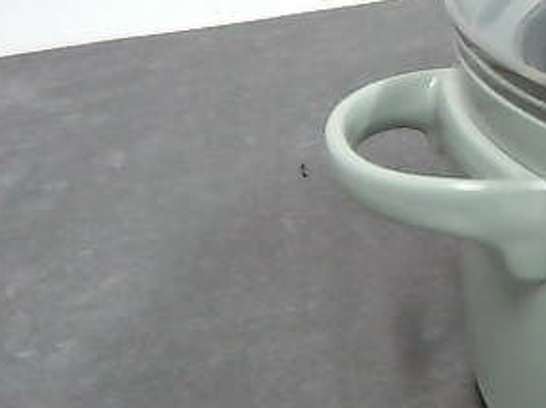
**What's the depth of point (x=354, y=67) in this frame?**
0.611 m

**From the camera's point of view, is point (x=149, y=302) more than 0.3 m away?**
Yes

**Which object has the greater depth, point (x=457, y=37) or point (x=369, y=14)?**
Point (x=369, y=14)

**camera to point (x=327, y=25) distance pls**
0.707 m

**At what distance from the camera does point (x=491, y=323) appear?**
0.222 m

